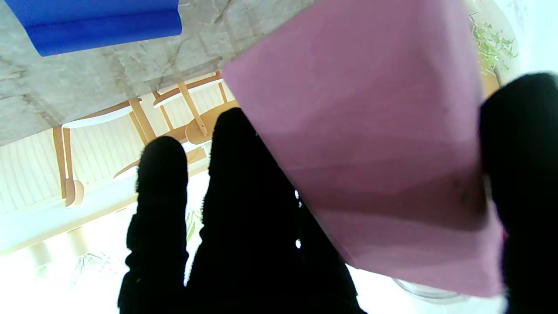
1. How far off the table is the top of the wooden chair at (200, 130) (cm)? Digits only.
11.3
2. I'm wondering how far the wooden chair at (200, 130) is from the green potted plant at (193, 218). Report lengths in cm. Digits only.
16.0
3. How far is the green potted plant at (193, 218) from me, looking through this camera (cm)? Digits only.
42.0
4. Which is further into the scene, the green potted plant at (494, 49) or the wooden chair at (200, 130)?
green potted plant
